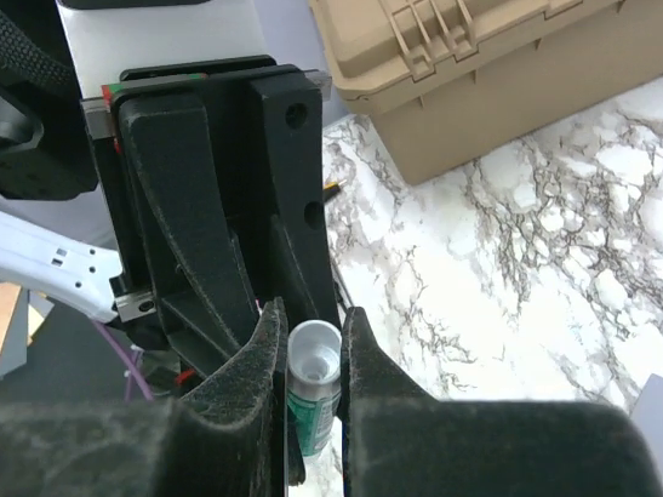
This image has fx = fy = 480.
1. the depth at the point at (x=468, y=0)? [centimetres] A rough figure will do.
39 cm.
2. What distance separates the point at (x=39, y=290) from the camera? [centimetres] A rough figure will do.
43 cm.
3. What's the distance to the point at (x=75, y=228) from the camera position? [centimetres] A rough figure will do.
79 cm.
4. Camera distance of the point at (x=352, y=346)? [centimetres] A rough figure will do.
11 cm.
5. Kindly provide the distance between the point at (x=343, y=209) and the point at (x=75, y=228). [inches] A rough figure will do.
18 in.
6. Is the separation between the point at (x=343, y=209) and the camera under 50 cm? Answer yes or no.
No.
